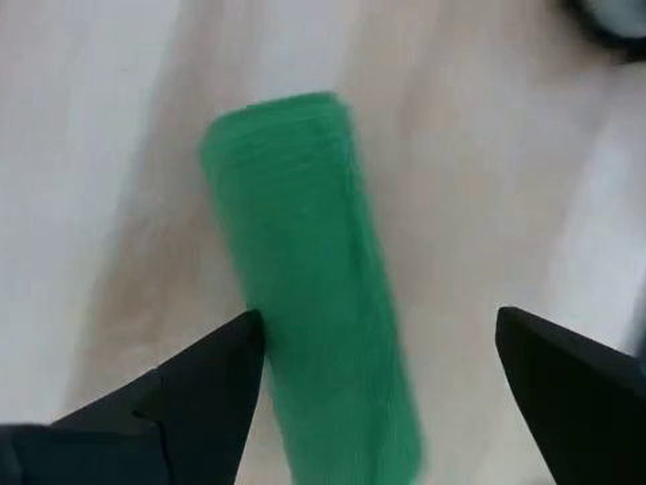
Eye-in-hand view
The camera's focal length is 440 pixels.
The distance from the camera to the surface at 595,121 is 5.7 inches.
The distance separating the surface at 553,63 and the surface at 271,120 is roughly 3.9 inches.
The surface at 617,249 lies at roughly 6.0 inches from the camera.
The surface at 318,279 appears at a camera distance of 4.2 inches.
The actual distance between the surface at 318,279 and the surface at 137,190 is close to 2.1 inches.
